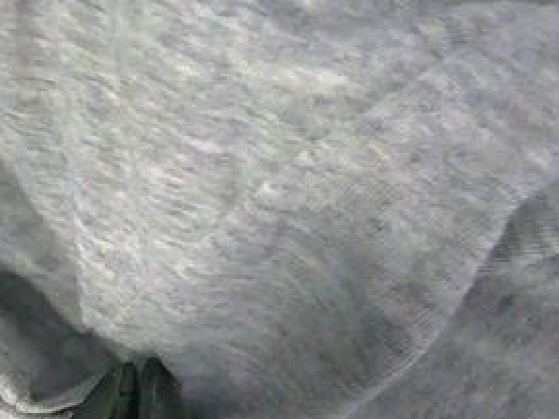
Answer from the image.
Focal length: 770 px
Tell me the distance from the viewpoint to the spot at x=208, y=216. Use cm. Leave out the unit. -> 11.4
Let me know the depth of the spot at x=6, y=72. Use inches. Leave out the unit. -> 5.1
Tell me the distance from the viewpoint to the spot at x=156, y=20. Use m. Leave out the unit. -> 0.109
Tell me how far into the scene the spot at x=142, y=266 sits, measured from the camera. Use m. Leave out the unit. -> 0.122
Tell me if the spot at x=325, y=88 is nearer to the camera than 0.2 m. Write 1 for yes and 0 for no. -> 1
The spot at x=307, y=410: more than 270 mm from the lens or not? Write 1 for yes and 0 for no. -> 0
